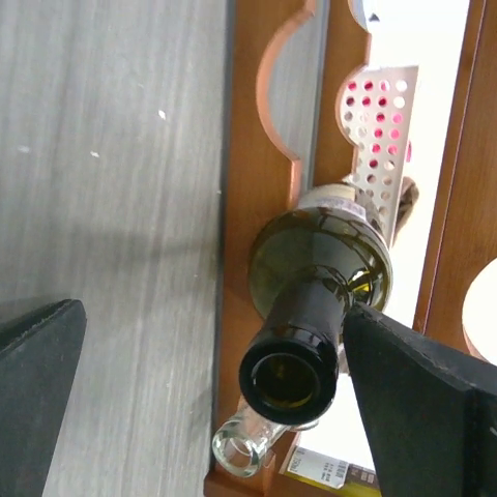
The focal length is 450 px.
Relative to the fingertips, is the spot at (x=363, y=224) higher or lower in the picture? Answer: Higher
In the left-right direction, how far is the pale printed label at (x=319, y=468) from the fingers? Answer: Right: 0.087 m
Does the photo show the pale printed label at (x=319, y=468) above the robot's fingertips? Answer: No
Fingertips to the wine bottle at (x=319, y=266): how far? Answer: 0.075 m
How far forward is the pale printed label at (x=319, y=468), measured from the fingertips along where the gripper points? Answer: 0.018 m
